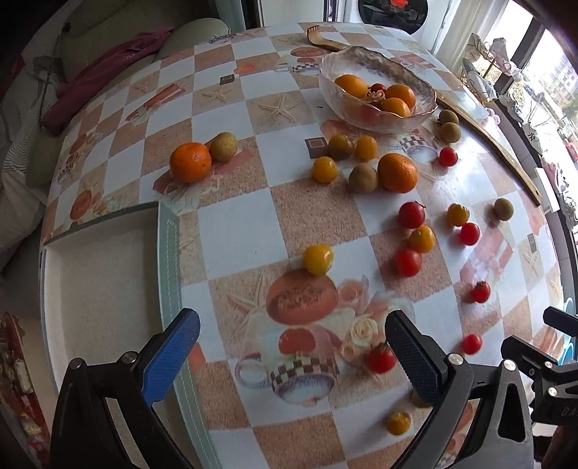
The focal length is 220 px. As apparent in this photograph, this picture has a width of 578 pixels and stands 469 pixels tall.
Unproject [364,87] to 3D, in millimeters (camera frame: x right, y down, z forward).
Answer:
(77, -167, 182)

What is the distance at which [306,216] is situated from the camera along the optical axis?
6.90 inches

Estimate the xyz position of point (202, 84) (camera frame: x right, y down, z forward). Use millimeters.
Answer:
(-122, -223, 229)

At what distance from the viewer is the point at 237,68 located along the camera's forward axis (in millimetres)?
235

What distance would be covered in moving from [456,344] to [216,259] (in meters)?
0.221

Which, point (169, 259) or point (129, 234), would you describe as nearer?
point (169, 259)

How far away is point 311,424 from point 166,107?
38.4cm

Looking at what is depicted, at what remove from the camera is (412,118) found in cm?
15.1

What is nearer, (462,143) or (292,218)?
(292,218)

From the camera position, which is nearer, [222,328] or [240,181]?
[222,328]

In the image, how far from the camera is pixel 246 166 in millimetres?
189

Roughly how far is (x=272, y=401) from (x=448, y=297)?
168 mm

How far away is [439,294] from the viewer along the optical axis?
6.13 inches

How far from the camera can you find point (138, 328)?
0.493 feet

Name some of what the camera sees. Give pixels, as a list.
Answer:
- glass bowl (375, 90)

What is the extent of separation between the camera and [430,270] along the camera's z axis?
0.161 m

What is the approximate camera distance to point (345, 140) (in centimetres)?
17.3

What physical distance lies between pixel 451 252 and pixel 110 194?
36.0 cm
